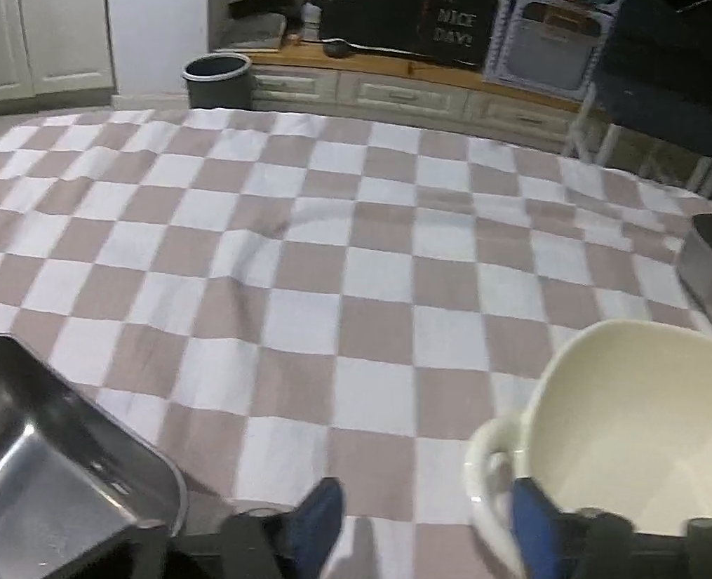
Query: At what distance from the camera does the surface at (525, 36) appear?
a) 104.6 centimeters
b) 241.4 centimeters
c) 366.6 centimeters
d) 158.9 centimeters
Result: d
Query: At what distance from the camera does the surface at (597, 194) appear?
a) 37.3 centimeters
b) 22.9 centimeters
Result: a
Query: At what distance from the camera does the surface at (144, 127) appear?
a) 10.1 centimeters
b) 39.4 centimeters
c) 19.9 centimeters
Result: b
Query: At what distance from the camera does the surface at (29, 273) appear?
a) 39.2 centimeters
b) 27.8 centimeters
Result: b
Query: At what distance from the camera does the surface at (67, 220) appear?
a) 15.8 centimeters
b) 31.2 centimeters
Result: b
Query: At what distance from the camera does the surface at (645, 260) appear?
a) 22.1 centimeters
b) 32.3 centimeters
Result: b
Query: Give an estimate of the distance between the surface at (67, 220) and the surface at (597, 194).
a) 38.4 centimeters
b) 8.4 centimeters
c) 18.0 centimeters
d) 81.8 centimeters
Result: a
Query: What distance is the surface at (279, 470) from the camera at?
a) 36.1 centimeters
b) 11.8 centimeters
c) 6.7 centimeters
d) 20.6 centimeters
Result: d
